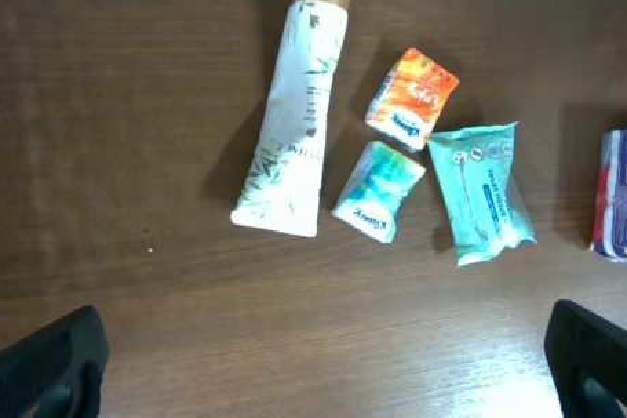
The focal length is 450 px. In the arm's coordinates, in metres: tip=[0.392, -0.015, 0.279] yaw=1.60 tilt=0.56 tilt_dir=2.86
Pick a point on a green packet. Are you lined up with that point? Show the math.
Green packet: pixel (470, 151)
Going straight down, the gripper lands at: (260, 235)
Error right in the image ≈ 0.175 m
Error up in the image ≈ 0.075 m
Image right, in the arm's axes = (cos(yaw), sin(yaw)) = (cos(1.60), sin(1.60)) = (-0.029, 1.000)
Image up, in the arm's axes = (-sin(yaw), cos(yaw)) = (-1.000, -0.029)
Move = error right × image right + error up × image up = 0.175 × (-0.029, 1.000) + 0.075 × (-1.000, -0.029) = (-0.080, 0.173) m
New position = tip + move = (0.392, -0.015) + (-0.080, 0.173) = (0.312, 0.158) m
Distance to move = √((-0.080)² + 0.173²) = 0.191 m
Lined up (within 0.02 m)? 0.191 ≥ 0.02, so no
